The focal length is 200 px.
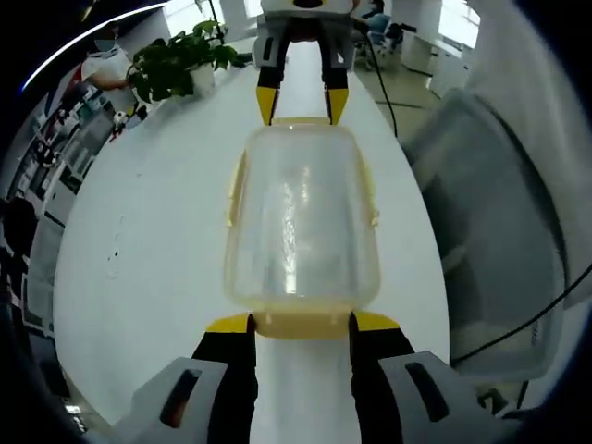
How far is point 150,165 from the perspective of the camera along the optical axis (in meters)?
0.374

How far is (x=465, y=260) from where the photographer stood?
0.218 metres

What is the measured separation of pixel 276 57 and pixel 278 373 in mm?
349

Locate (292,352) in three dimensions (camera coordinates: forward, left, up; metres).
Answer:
(0.199, 0.010, -0.157)

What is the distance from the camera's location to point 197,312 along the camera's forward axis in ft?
0.737

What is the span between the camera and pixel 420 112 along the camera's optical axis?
1696 millimetres

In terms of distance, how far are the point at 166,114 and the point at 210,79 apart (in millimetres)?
206

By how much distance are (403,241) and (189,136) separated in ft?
1.679

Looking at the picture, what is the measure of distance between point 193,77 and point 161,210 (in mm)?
447

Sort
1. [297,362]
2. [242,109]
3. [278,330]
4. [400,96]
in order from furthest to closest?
1. [400,96]
2. [242,109]
3. [297,362]
4. [278,330]

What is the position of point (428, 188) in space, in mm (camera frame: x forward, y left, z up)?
(299, -233, 62)

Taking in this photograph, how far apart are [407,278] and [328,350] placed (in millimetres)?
137

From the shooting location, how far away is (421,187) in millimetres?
314

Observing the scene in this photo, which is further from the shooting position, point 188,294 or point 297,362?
point 188,294

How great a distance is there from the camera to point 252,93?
46.1cm

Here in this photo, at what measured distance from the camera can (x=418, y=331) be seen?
0.193 metres

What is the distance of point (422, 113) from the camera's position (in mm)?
1689

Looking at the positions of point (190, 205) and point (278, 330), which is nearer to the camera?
point (278, 330)

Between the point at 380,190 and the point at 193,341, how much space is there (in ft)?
1.180

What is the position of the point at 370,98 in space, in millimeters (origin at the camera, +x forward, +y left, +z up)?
(415, -182, 324)

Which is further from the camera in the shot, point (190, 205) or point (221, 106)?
point (221, 106)

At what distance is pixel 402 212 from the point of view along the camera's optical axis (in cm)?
26.9

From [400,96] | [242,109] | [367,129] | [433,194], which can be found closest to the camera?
[433,194]

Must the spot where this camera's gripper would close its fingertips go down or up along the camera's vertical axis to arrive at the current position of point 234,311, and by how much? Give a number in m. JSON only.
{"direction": "down", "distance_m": 0.064}

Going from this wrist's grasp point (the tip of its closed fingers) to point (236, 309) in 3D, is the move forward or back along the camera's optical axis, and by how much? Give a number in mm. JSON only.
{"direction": "forward", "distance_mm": 102}

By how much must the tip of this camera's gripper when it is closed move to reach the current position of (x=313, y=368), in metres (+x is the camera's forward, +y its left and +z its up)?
(0.064, -0.017, -0.125)

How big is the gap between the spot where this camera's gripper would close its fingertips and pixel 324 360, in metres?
0.136
